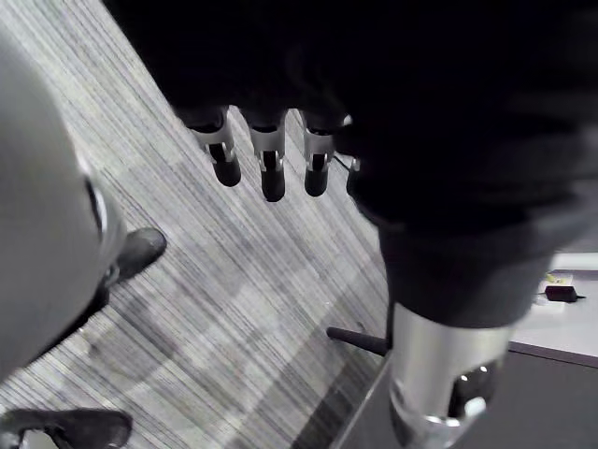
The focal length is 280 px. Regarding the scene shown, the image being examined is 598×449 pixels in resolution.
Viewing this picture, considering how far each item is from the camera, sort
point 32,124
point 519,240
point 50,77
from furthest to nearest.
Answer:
1. point 50,77
2. point 32,124
3. point 519,240

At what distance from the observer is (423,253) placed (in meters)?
0.073

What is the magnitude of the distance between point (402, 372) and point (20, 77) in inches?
8.41

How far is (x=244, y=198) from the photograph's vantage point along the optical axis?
63.5cm

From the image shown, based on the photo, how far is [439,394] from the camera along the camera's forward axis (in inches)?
3.55

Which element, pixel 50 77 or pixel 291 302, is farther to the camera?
pixel 291 302

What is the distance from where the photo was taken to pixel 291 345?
2.232 ft

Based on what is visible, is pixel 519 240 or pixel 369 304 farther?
pixel 369 304

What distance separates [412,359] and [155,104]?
0.622 metres

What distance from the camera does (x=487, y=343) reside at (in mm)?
81

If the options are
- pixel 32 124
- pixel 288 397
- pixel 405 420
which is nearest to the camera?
pixel 405 420

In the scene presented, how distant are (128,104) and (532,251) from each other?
0.635 meters

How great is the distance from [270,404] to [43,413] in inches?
15.89

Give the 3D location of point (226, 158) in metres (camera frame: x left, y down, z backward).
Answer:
(0.044, -0.042, -0.156)

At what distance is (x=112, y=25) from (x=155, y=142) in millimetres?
214

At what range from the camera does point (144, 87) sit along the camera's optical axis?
1.736ft

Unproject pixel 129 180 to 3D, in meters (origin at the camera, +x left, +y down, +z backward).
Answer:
(0.327, -0.100, -0.520)

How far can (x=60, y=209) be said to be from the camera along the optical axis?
14.8 centimetres

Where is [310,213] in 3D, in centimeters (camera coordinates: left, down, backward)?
(-0.9, -5.3, -72.6)

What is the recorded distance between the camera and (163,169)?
1.803ft

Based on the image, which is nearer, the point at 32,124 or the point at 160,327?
the point at 32,124

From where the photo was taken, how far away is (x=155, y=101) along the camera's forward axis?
539 mm

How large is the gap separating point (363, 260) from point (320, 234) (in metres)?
0.169
